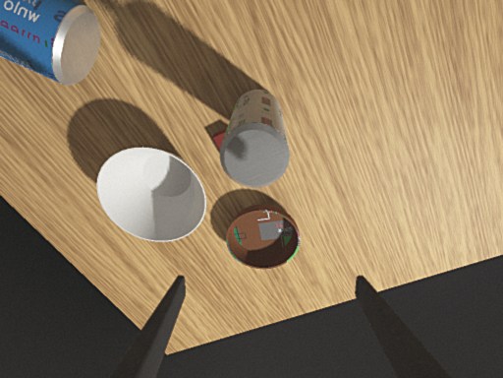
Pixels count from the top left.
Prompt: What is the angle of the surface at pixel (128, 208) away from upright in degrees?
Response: 26

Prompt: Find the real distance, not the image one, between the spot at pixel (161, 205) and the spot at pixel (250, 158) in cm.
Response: 20.6

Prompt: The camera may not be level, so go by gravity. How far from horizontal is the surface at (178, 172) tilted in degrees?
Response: 0

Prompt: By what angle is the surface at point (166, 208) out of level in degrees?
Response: 64

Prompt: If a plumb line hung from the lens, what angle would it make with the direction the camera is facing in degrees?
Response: 29

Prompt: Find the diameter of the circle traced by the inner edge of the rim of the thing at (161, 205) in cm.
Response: 11.8

